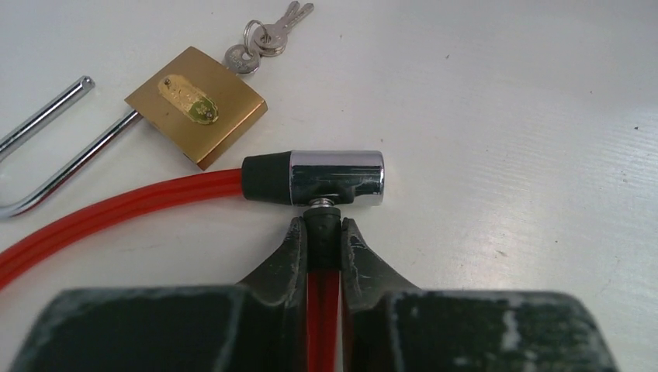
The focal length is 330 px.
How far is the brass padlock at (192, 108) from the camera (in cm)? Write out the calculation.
Actual size ≈ 4.5 cm
Edges: (167, 137), (228, 69)
Size in the image = √((228 - 167)² + (137 - 69)²) = 91 px
Distance = focal length × actual size / size in the image = 330 × 4.5 / 91 = 16.3 cm
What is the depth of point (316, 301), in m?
0.078
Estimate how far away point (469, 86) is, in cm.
18.1
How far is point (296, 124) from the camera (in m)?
0.173
